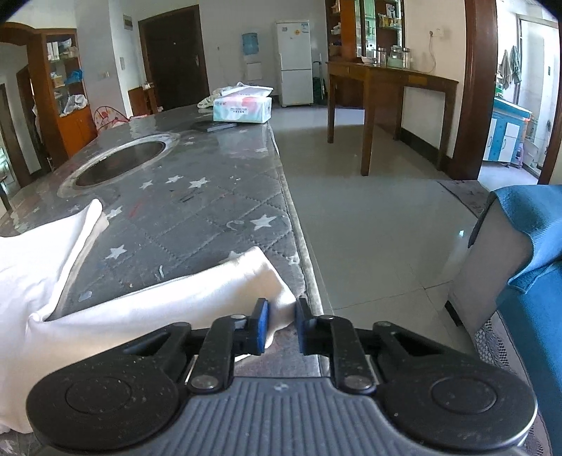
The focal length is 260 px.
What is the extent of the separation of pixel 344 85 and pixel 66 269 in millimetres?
4039

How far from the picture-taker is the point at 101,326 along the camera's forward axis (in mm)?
145

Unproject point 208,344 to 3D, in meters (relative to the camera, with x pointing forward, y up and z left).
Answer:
(0.076, -0.032, 0.023)

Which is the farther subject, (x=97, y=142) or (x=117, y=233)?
(x=97, y=142)

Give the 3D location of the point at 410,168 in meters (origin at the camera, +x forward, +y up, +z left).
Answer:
(1.815, 0.581, -1.016)

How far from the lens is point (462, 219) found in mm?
1303

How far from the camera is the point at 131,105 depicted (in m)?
2.995

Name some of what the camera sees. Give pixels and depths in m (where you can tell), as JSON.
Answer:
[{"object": "tissue box", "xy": [242, 108], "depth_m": 0.512}, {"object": "blue-covered sofa", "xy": [527, 252]}, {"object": "wooden side table", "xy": [368, 111], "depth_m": 1.431}]

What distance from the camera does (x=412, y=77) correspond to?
128.7 cm

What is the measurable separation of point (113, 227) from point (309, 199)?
52.59 inches

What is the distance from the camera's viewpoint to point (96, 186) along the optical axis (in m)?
0.384

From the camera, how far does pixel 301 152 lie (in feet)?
6.953

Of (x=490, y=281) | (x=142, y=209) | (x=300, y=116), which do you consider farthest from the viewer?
(x=300, y=116)

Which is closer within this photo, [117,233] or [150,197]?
[117,233]

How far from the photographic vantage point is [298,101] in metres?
3.566

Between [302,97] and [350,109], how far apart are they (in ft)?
2.486

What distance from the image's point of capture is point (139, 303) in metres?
0.166

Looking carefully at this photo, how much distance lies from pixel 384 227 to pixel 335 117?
7.593 feet
